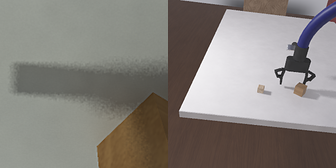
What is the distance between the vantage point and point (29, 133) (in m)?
0.168

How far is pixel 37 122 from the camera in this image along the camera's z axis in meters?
0.165

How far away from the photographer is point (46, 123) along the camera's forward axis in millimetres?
165

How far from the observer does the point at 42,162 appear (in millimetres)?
180
